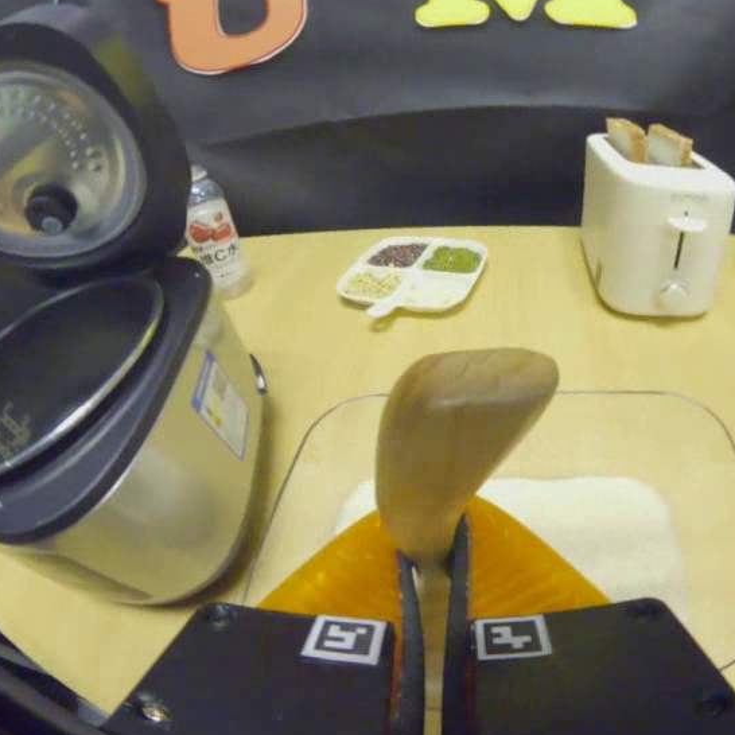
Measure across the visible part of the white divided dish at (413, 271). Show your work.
Real span ≈ 18.0 cm
Opposite edges: (338, 284), (485, 267)
Span in pixels = √((485 - 338)² + (284 - 267)²) = 148 px
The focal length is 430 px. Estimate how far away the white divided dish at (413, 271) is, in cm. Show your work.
Distance = focal length × real span / span in pixels = 430 × 18.0 / 148 = 52.3 cm
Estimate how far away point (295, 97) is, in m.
0.597
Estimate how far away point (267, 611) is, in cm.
6.5
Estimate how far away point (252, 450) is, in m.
0.259
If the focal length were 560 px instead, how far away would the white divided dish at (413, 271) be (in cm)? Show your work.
Distance = focal length × real span / span in pixels = 560 × 18.0 / 148 = 68.1 cm
